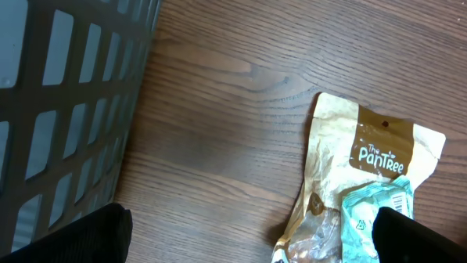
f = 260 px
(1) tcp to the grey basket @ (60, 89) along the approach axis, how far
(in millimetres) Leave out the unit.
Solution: 34
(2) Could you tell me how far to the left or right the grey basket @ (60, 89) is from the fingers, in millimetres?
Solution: 81 left
